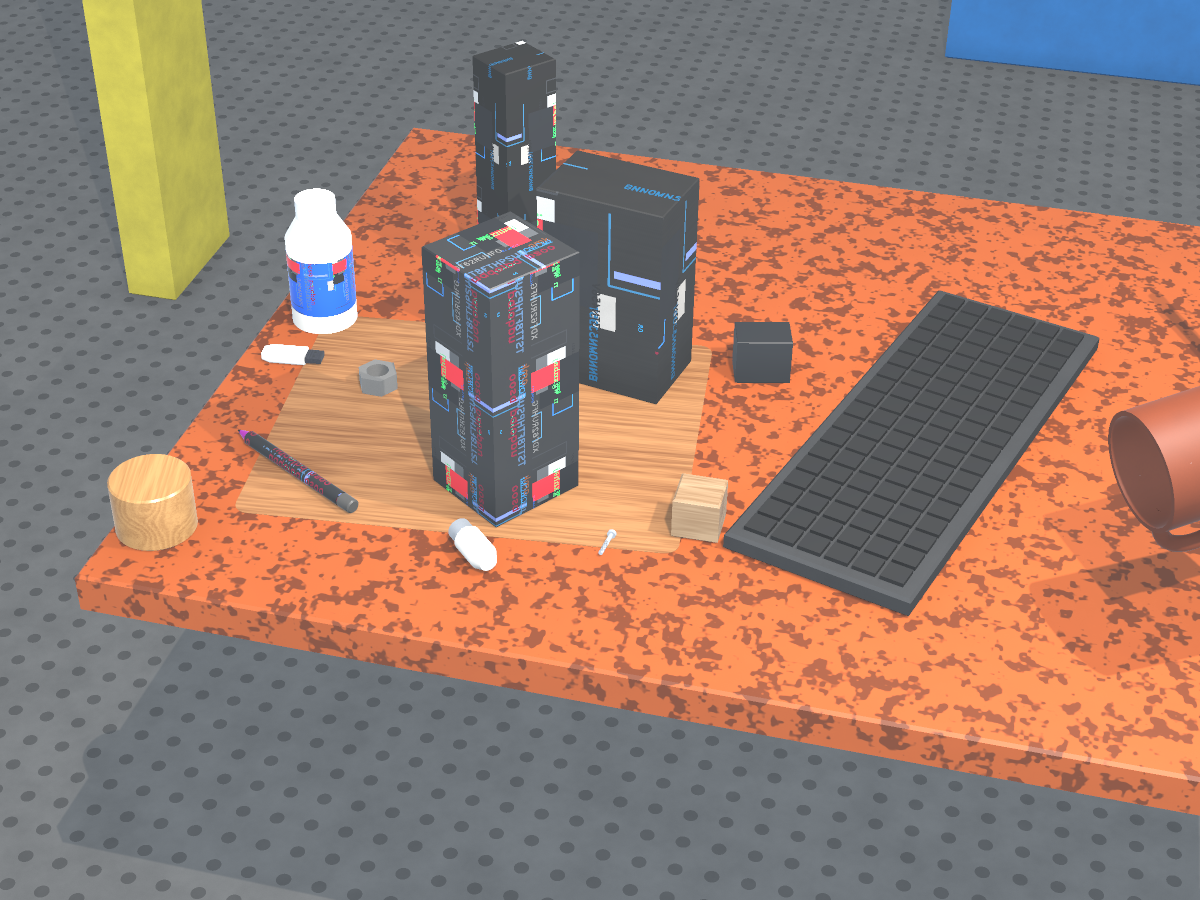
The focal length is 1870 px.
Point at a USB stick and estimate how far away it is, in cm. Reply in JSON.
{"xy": [291, 354], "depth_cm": 137.7}
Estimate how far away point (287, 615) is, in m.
1.156
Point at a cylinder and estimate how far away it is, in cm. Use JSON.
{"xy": [152, 502], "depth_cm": 118.0}
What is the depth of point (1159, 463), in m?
1.105
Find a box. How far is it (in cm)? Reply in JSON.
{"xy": [627, 268], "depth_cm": 128.9}
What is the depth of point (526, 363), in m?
1.171
